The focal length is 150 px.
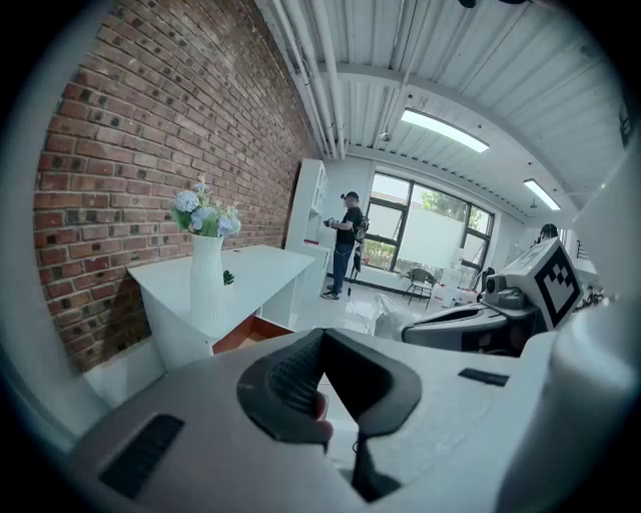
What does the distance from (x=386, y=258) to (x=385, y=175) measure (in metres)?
1.967

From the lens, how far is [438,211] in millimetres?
3131

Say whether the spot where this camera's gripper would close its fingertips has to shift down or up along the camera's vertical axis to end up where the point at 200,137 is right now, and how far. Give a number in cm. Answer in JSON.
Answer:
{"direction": "up", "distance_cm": 70.0}

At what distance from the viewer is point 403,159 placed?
2772 mm

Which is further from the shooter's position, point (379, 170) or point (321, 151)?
point (379, 170)

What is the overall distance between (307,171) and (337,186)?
4.669 feet

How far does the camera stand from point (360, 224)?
2246 millimetres

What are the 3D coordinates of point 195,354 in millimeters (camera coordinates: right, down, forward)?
(-384, 299, 332)

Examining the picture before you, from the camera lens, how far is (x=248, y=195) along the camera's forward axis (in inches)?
45.62

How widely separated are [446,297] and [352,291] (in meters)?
2.187

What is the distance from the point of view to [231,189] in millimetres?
950

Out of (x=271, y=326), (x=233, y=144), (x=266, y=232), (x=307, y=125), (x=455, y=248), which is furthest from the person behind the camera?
(x=455, y=248)

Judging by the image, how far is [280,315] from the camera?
1.248m

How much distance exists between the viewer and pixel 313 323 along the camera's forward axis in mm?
1690

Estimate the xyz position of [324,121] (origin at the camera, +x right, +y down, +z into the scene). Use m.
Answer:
(0.029, -1.990, 1.804)

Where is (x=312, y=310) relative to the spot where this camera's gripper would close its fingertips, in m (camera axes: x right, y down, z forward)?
(-0.129, 0.672, 1.848)

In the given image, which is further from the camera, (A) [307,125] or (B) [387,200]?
(B) [387,200]

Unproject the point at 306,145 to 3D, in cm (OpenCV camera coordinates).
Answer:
(-23.2, -170.7, 203.0)

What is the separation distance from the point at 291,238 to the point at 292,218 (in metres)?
0.275

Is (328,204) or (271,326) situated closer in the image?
(271,326)

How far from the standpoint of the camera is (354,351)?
75 millimetres

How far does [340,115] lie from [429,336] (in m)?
2.575

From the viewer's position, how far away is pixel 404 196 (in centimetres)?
321.9

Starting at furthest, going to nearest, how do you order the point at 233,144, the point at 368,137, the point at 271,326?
1. the point at 368,137
2. the point at 233,144
3. the point at 271,326

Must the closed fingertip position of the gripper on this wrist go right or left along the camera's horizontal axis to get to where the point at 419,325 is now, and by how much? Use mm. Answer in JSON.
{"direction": "right", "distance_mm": 100}

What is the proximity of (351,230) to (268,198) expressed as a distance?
126.2 cm

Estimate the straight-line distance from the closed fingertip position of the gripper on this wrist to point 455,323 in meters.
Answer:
0.127
